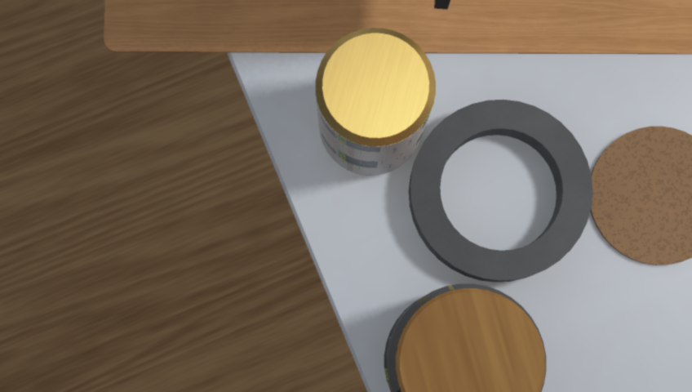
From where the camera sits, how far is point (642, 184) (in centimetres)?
77.0

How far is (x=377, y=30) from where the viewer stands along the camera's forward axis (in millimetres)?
663

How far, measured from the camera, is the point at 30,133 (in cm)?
163.9

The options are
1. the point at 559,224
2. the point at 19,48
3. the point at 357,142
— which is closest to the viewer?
the point at 357,142

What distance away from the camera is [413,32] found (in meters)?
0.784

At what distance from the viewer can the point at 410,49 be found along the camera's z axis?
0.660 m

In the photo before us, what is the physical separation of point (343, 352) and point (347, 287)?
0.852 meters

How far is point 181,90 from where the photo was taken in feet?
5.404

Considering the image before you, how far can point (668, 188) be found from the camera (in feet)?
2.527

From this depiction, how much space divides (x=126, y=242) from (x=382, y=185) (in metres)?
0.907

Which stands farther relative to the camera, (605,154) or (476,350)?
(605,154)

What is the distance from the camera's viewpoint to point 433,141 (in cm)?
75.3

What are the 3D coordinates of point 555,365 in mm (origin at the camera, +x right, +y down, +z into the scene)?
(131, 106, 760)

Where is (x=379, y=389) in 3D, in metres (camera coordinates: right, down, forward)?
(0.021, 0.121, 0.758)

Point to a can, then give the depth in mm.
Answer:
(374, 100), 656 mm

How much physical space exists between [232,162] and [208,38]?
85.7 centimetres

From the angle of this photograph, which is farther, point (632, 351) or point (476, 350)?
point (632, 351)

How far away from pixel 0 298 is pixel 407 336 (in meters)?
1.069
